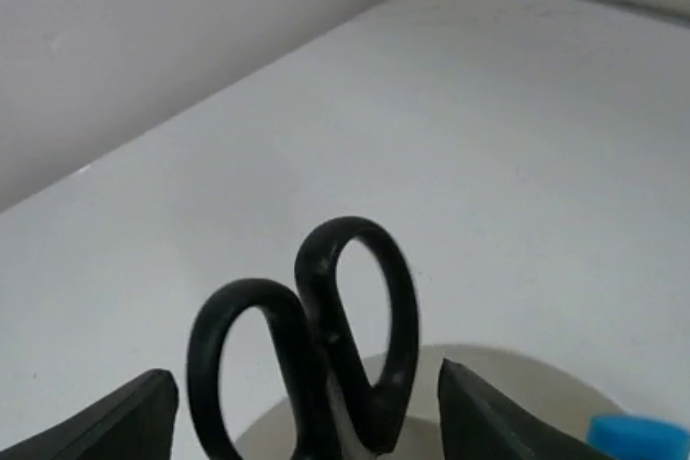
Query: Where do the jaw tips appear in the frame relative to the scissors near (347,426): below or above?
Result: Above.
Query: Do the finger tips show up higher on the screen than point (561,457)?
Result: Yes.
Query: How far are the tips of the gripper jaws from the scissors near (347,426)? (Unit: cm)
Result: 1.4 centimeters.
